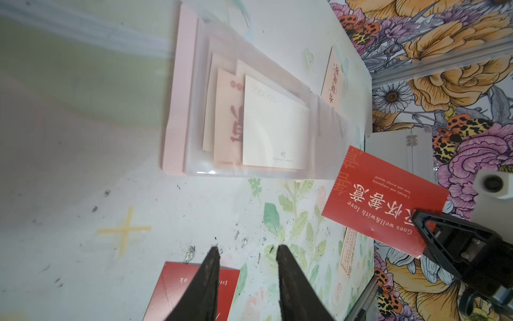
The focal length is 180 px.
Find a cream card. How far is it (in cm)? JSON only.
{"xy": [275, 144], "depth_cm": 22.7}
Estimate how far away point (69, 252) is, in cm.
11.1
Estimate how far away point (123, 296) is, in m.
0.13
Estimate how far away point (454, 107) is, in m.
0.58
